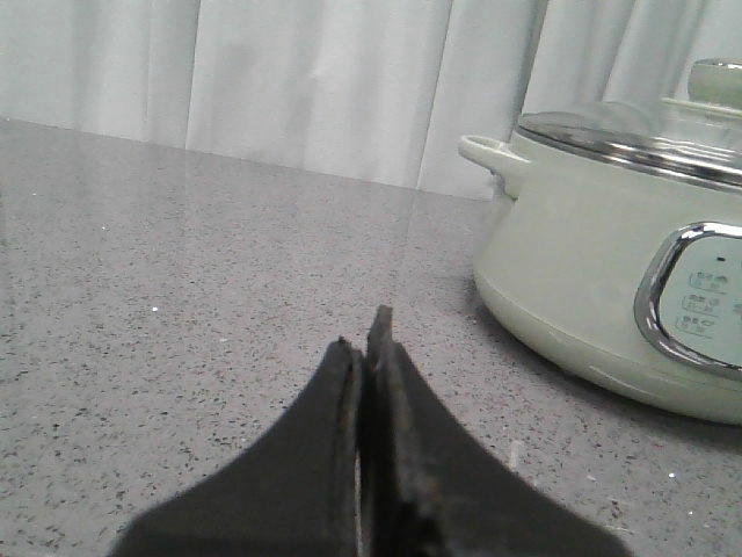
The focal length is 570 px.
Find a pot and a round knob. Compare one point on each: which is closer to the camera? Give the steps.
Pot: pixel (626, 267), depth: about 29.3 cm
Round knob: pixel (715, 81), depth: about 34.7 cm
Depths: 29.3 < 34.7
Answer: pot
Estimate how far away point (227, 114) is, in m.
0.756
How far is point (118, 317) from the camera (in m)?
0.325
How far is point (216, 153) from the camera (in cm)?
77.4
